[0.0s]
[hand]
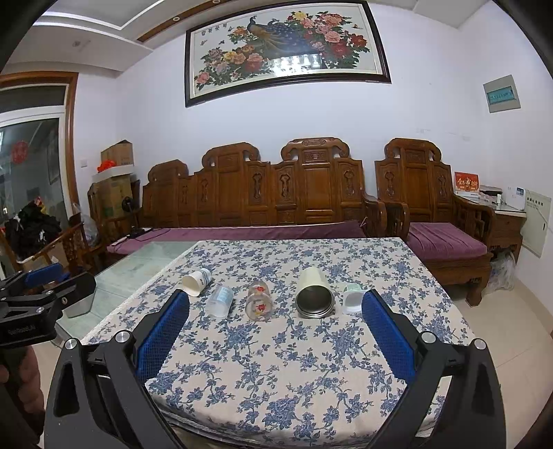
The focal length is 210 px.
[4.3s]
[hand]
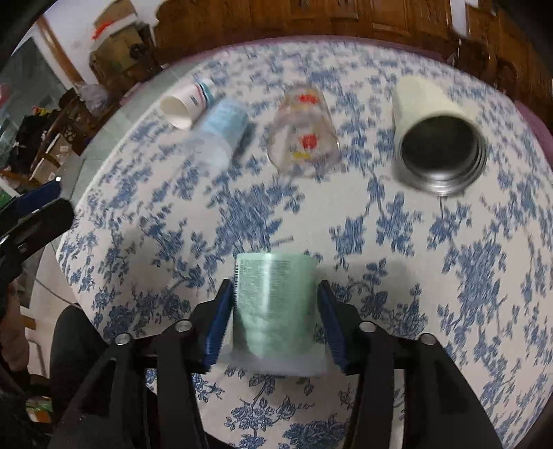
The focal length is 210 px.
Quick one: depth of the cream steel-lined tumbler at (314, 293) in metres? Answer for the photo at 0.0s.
0.49m
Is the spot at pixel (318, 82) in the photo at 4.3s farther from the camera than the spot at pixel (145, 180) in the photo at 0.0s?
no
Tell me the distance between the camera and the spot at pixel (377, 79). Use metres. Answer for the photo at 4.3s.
0.27m
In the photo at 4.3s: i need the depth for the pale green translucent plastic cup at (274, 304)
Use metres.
0.10m
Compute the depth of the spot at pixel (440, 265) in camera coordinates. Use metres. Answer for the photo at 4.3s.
0.14m
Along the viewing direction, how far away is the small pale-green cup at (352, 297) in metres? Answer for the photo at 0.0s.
0.46m
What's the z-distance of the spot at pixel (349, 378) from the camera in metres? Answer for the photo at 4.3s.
0.12m
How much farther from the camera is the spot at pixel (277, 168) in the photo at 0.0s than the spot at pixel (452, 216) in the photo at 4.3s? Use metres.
1.45m
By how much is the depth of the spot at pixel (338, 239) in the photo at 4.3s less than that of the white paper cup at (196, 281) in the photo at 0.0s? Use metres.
0.41m
